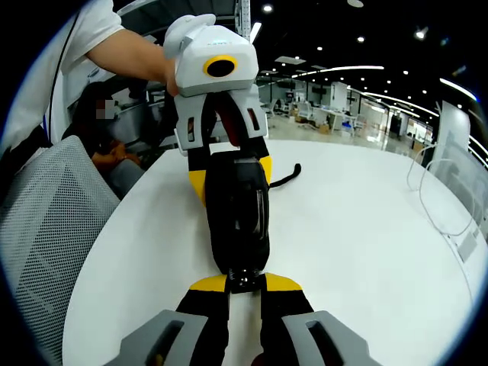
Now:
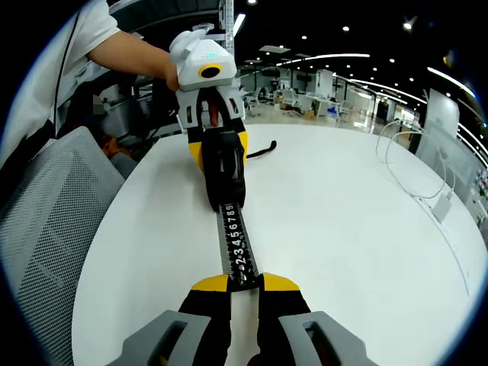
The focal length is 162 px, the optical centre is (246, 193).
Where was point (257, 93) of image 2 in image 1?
[272, 105]
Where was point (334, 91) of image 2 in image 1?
[348, 104]
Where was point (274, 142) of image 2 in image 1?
[298, 166]
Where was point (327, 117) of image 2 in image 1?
[342, 131]
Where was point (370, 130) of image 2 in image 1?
[383, 144]
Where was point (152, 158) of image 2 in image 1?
[154, 176]
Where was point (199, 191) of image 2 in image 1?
[204, 233]
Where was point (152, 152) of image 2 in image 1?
[155, 168]
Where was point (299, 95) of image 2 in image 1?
[314, 108]
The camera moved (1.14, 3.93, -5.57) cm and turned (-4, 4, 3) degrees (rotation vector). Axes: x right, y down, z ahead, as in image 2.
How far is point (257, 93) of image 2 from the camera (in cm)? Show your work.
Same point in image 1: (272, 105)
Lens distortion: too large to triangulate
Depth ≈ 459.5 cm
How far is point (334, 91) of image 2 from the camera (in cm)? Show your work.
Same point in image 1: (348, 104)
Lens distortion: too large to triangulate
Depth ≈ 406.8 cm
